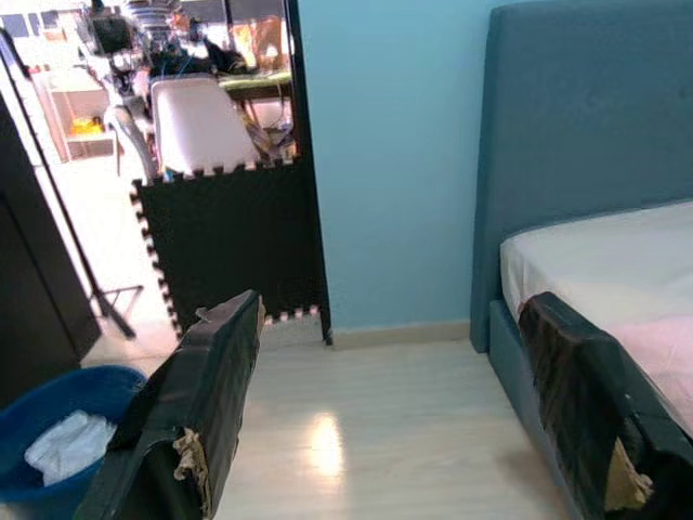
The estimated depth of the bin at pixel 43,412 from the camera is 33.9 in.
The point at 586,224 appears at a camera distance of 38.2 in.
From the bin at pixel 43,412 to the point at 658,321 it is 41.3 in.
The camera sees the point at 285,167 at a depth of 45.1 in.
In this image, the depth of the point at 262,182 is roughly 45.2 in.
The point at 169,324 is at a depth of 54.4 in.
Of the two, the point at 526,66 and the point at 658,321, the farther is the point at 526,66.
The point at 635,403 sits 2.6 in from the camera.
